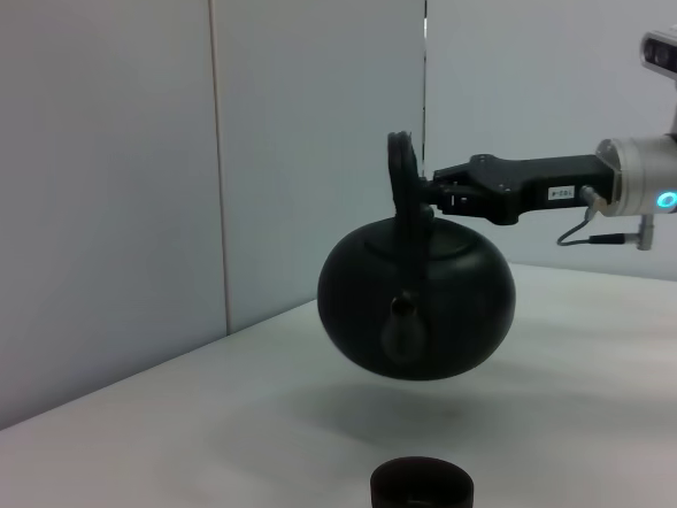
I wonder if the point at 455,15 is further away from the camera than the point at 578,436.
yes
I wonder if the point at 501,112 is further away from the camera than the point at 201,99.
yes
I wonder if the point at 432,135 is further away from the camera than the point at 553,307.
yes
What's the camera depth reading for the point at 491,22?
35.1in
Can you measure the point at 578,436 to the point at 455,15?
24.6in
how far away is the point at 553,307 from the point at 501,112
11.4in
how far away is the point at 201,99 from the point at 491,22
17.5in
